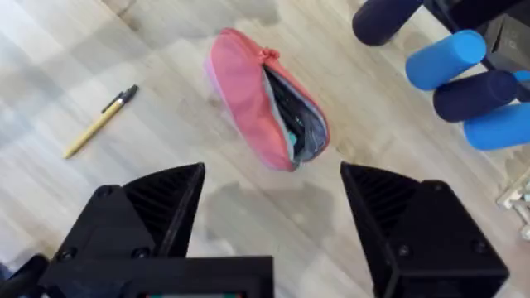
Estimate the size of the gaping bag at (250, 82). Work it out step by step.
Actual span ≈ 22.8 cm
Edges: (216, 37), (310, 160)
Apparent span = √((310 − 216)² + (160 − 37)²) = 155 px
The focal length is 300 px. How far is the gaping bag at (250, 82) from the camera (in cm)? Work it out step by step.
Depth = focal length × actual span ÷ apparent span = 300 × 22.8 ÷ 155 = 44.1 cm
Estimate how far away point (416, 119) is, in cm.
52.7
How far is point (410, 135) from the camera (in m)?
0.52
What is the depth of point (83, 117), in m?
0.45
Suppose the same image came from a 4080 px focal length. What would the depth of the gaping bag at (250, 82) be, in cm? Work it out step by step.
Depth = focal length × actual span ÷ apparent span = 4080 × 22.8 ÷ 155 = 600.2 cm
